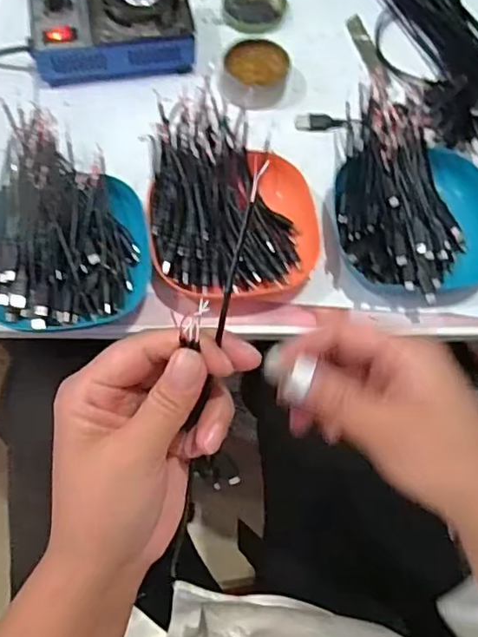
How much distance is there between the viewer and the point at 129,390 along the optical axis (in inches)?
10.74

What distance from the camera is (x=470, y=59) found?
603 millimetres

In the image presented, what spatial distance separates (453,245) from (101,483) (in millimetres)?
378

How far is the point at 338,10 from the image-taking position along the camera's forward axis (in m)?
0.643

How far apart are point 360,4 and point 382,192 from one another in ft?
0.897

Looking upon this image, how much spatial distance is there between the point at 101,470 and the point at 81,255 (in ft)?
0.847

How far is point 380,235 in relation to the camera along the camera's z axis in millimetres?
476

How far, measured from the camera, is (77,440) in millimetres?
254

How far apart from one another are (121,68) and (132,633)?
501 millimetres

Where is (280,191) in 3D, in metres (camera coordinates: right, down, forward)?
(0.036, -0.112, 0.528)

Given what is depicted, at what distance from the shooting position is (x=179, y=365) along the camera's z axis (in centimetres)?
25.7

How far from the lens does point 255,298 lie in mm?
477

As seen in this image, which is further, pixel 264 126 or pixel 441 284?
pixel 264 126

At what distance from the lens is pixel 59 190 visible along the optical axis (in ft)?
1.569

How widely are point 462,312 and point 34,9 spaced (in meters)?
0.482

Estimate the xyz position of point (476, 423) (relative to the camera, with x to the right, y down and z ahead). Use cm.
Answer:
(11.7, 5.2, 28.8)

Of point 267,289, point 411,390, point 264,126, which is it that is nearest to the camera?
point 411,390

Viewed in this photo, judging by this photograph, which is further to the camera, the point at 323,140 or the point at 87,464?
the point at 323,140

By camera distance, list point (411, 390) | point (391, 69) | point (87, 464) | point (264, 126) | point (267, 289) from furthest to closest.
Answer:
point (391, 69)
point (264, 126)
point (267, 289)
point (411, 390)
point (87, 464)

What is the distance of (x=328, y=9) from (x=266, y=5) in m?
0.067

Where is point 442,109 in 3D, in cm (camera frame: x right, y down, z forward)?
(19.4, -19.8, 57.8)

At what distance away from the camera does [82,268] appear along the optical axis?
470 millimetres

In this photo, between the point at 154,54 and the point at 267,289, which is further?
the point at 154,54
